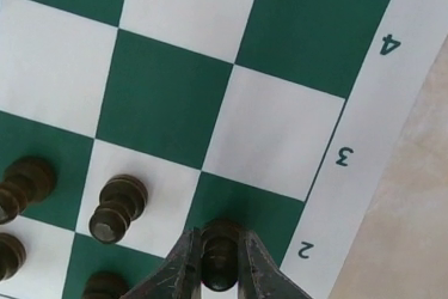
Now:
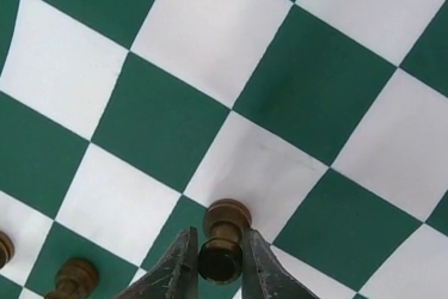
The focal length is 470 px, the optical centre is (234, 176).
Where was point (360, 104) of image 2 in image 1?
out of view
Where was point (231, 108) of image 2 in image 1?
out of view
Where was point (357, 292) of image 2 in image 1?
[118, 26]
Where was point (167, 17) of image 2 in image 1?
out of view
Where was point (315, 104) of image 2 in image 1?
out of view
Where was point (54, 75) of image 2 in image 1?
out of view
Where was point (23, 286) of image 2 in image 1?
out of view
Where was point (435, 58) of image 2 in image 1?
out of view
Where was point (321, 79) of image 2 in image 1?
out of view
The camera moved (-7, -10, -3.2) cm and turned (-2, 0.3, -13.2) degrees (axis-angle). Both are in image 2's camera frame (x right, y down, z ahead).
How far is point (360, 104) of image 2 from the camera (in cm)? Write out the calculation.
Match in image 1: out of view, so can't triangulate
Depth by eye ~ 14.6 cm
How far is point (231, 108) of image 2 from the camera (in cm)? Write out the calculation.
Match in image 1: out of view, so can't triangulate
Depth by eye ~ 15.2 cm
